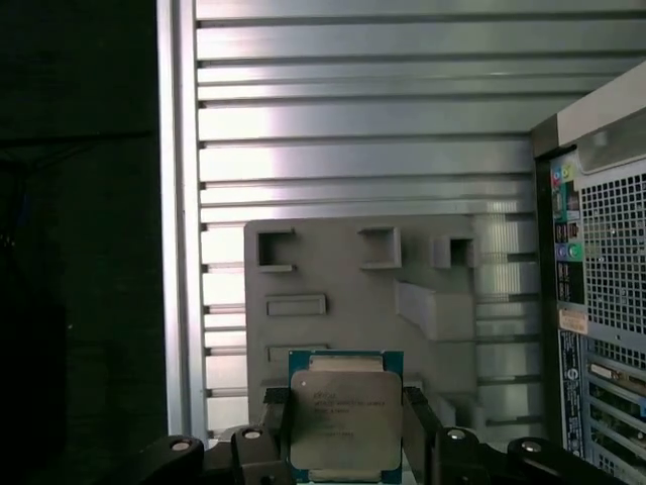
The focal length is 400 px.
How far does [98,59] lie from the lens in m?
1.220

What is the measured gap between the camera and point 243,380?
1.255ft

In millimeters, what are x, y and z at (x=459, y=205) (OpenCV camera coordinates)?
(135, -40, 390)

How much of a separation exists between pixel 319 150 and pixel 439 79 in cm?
13.8

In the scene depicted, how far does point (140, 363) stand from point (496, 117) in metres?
1.184

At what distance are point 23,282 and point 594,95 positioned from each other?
1.438 meters

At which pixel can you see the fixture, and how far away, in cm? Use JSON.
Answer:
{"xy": [353, 274], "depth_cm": 38.1}

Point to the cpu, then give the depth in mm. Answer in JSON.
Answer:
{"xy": [345, 429], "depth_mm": 151}

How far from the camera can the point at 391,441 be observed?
0.151 metres

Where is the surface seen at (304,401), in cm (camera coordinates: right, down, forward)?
(-0.6, 5.8, 15.0)

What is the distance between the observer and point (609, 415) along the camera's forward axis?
33.6 centimetres

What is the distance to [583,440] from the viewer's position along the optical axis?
370 mm

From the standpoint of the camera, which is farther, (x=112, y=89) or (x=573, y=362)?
(x=112, y=89)

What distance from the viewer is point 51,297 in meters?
1.207

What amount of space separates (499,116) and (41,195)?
1322 mm

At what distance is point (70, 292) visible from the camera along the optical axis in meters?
1.209

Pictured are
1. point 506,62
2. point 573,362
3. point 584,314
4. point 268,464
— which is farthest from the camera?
point 506,62

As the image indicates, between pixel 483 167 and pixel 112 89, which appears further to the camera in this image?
pixel 112 89

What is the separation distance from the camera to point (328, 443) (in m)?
0.151
